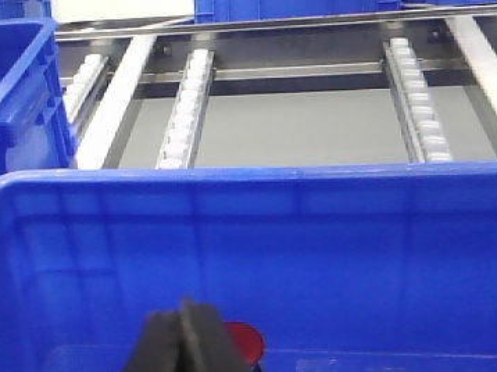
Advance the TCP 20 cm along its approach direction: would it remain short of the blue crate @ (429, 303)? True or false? True.
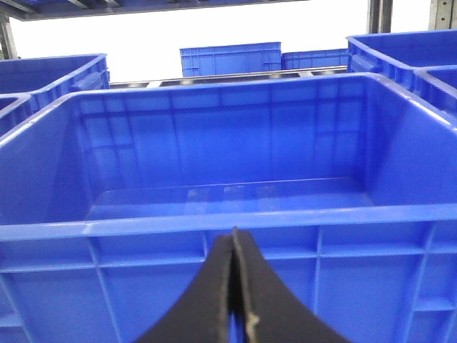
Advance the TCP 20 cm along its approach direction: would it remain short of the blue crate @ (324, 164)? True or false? True.
